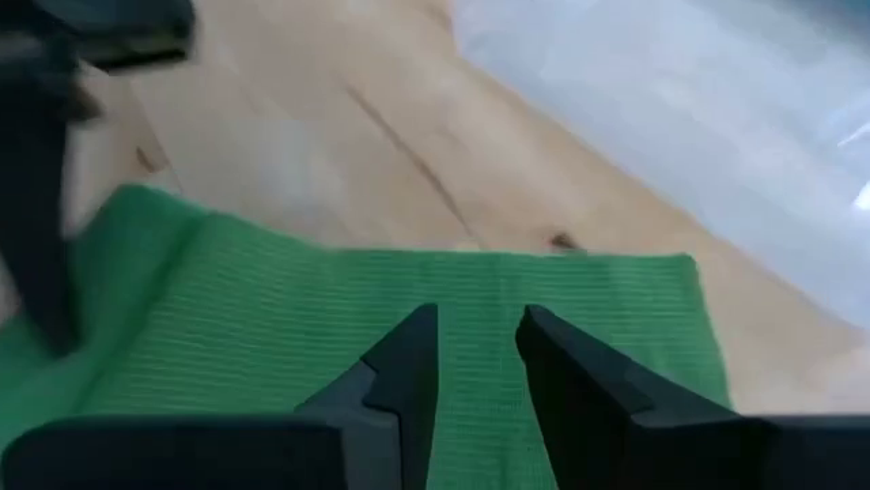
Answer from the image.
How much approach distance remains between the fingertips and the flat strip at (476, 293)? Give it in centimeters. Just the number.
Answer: 4.8
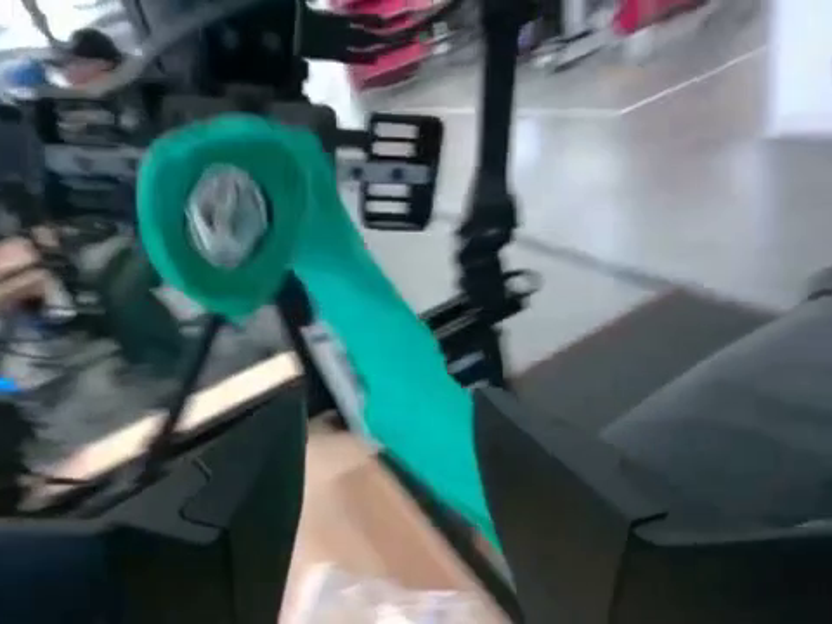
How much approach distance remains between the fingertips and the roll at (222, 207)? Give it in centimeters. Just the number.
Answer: 1.7
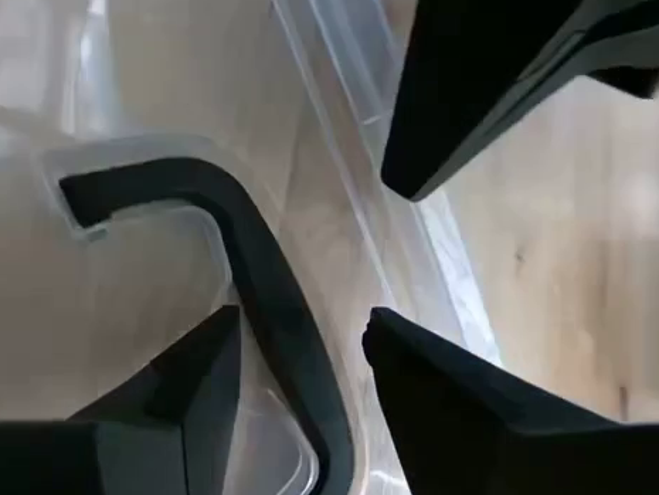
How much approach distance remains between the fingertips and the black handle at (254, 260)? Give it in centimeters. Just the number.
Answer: 1.4
